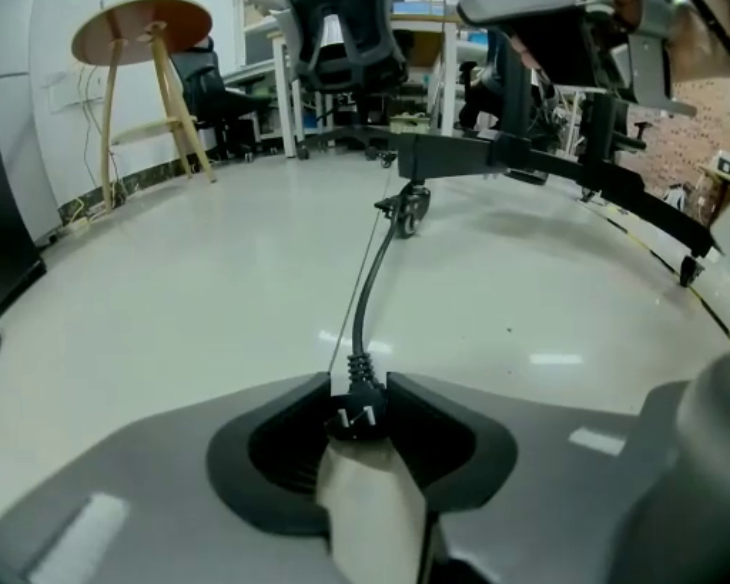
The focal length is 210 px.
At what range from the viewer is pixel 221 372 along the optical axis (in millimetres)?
113

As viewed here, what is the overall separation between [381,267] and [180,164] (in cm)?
178.2

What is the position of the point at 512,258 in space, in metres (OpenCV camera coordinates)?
(0.164, -0.034, 0.211)

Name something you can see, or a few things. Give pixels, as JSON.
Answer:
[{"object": "black cable", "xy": [372, 277]}]

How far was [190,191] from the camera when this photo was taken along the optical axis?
0.55 m

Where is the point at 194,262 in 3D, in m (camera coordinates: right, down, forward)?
(-0.198, -0.030, 0.207)

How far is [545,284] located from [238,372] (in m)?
0.26

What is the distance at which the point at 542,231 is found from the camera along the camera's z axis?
27.5 centimetres

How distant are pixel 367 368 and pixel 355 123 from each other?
4.225ft

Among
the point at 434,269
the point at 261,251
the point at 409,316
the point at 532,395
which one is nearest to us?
the point at 532,395

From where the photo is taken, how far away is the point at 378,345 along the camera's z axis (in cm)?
13.2

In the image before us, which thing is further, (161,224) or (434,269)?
(161,224)

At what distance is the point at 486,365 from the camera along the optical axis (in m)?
0.12

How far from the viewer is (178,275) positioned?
7.36 inches

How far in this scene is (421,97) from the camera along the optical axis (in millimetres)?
1606

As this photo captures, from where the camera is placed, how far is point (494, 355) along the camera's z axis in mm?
122

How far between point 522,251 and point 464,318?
15.7cm

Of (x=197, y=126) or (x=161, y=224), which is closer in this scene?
(x=161, y=224)
